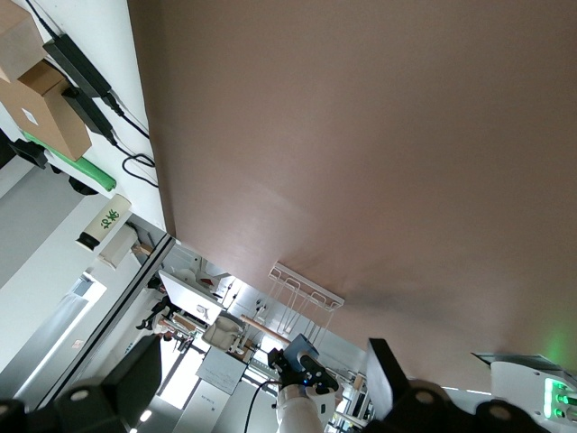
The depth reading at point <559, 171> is 35.9 centimeters.
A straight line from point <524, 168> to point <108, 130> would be 79.9 centimeters long.
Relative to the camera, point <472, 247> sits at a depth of 52.9 centimeters.
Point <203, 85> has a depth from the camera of 51.2 centimeters.
